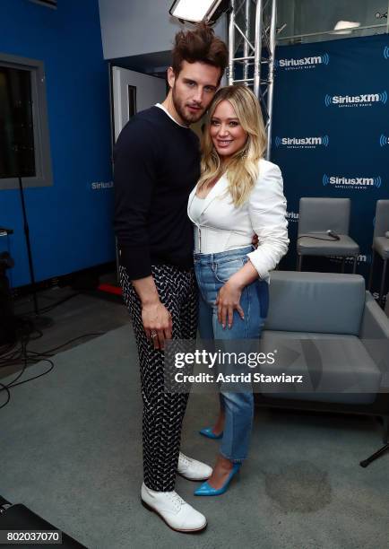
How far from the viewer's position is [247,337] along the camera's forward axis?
1.48 metres

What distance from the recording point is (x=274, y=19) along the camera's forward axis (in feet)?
12.9

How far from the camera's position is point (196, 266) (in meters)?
1.49

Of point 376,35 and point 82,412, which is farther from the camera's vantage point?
point 376,35

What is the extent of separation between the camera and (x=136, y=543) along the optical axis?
1489 mm

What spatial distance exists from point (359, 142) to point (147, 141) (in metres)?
3.69

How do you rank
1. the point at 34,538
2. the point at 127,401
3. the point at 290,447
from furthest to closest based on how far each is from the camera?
1. the point at 127,401
2. the point at 290,447
3. the point at 34,538

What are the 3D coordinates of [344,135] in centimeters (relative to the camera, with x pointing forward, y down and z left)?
(438, -137, -149)

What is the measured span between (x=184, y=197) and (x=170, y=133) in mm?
198

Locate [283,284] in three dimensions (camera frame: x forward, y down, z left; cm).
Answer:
(235, 5, -47)

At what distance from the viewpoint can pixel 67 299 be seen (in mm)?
4195

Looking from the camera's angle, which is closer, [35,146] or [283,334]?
[283,334]

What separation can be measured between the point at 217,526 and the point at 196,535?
8 centimetres

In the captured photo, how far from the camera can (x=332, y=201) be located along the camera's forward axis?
13.9ft

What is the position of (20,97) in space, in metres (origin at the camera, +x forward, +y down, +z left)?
(4.11, -1.64, 1.62)

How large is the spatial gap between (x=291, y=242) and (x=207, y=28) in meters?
3.78

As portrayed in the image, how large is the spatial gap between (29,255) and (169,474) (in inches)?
105

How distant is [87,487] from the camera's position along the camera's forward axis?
1.75m

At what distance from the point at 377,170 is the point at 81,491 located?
388 cm

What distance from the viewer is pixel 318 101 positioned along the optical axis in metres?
4.42

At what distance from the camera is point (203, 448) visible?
200 centimetres

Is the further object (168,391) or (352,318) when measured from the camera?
(352,318)

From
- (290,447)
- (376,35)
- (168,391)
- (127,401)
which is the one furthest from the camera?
(376,35)
